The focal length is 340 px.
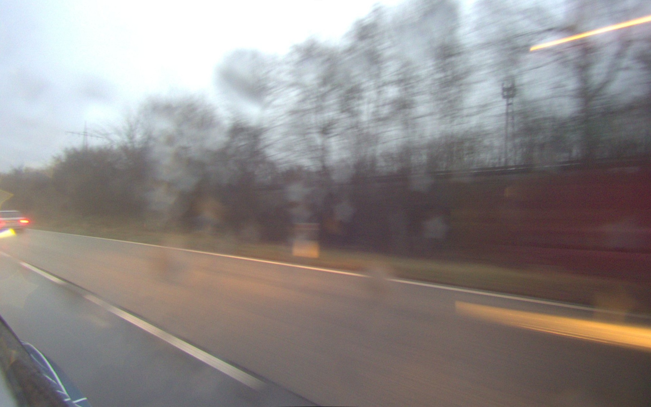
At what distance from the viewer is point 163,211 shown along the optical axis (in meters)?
25.2

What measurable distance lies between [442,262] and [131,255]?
9550 millimetres

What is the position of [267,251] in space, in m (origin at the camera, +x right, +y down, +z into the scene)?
(-1.60, 1.45, 10.19)

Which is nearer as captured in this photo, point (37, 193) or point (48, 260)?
point (48, 260)

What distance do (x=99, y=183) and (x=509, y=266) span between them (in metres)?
32.3

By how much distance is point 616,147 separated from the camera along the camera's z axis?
8862 millimetres

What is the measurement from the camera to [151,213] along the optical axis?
25.1 m

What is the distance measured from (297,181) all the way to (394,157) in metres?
5.60

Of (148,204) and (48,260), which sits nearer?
(48,260)

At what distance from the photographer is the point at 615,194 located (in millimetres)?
8749

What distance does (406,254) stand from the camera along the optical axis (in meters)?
12.4

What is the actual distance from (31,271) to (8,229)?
1691 centimetres

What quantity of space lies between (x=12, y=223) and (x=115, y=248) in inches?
548

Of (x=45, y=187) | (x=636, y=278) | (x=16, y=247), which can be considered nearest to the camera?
(x=636, y=278)

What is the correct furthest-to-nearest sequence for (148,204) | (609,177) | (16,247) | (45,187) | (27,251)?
1. (45,187)
2. (148,204)
3. (16,247)
4. (27,251)
5. (609,177)

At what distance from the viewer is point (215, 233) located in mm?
18054

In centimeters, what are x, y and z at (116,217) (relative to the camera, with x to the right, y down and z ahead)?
(-1688, 125, 2799)

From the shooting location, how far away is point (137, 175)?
29.6 m

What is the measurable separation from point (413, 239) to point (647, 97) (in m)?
7.39

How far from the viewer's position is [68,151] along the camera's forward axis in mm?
32659

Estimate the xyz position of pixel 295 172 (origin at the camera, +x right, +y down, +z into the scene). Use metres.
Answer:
(-1.21, -1.39, 16.34)

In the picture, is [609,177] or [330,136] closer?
[609,177]

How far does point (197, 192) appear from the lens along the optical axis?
2387 centimetres
